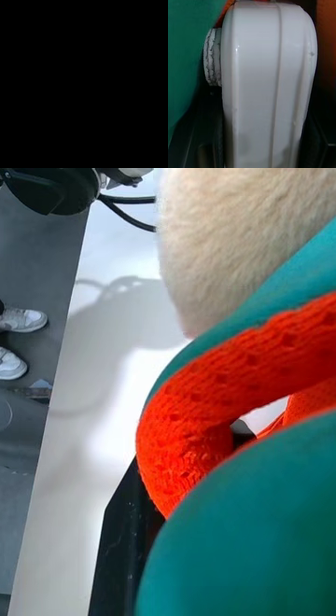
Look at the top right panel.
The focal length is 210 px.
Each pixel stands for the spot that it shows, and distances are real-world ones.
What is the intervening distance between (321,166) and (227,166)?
0.100 feet

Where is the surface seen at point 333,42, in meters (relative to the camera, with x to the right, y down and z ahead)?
(0.024, -0.013, 0.062)

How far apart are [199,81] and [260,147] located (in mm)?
29

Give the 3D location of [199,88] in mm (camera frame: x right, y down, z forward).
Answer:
(-18, 1, 70)

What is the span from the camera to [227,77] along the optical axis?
2.40 inches

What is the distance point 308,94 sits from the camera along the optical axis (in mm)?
64

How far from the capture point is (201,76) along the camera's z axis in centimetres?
6.8

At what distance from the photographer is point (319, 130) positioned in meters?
0.06

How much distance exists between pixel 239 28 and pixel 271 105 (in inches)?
0.98

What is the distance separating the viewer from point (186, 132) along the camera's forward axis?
63mm

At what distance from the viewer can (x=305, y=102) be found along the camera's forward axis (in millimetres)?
64

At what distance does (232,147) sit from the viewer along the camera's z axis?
68mm

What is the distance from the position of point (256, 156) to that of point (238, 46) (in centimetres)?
3.6

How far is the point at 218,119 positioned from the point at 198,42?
0.02m

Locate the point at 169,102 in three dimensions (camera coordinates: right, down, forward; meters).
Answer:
(-0.025, 0.006, 0.061)

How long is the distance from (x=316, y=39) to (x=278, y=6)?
16 mm

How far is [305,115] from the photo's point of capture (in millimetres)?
66

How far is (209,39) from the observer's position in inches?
2.58
